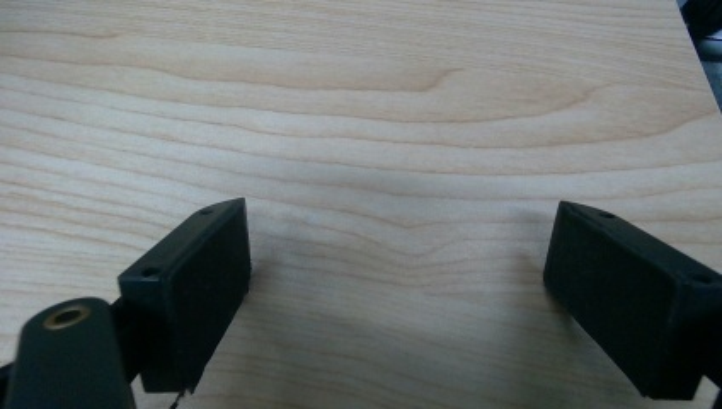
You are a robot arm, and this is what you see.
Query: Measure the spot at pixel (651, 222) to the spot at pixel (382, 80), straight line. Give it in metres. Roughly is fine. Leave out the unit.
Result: 0.10
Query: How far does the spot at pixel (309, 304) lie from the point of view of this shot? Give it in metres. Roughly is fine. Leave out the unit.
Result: 0.10
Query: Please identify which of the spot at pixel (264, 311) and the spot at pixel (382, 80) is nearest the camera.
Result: spot at pixel (264, 311)
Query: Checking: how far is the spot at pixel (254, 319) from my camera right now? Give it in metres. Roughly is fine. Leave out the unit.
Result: 0.10
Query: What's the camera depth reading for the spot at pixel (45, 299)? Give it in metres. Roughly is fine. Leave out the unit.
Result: 0.10
